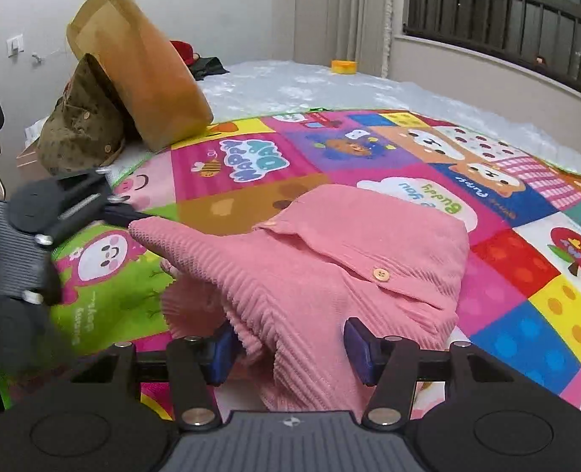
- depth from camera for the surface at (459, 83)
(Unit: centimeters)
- Approximately 179.6 cm
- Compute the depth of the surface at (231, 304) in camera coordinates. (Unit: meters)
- Approximately 0.123 m
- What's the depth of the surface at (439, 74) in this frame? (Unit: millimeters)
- Approximately 1867 mm
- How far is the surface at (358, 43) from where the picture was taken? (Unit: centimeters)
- Approximately 208.3 cm
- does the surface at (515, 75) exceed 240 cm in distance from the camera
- No
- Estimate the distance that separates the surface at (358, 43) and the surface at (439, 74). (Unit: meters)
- Approximately 0.670 m
